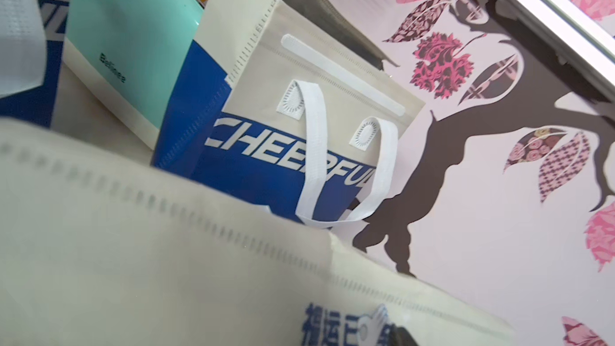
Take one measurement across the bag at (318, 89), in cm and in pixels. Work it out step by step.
Physical span ~ 22.0 cm
Edges: (194, 40), (407, 125)
Apparent span = sqrt((407 - 194)**2 + (125 - 40)**2) = 229 px
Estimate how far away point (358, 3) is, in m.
0.467
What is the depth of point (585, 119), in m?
0.359
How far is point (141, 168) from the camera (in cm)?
7.1
